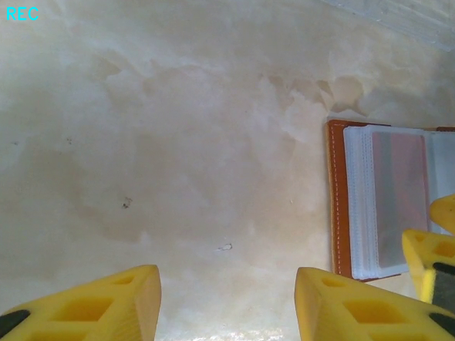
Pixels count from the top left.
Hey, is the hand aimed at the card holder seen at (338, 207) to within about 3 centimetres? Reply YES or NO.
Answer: NO
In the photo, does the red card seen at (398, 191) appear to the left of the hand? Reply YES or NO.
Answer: NO
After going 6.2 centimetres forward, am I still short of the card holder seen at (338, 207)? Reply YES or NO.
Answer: YES
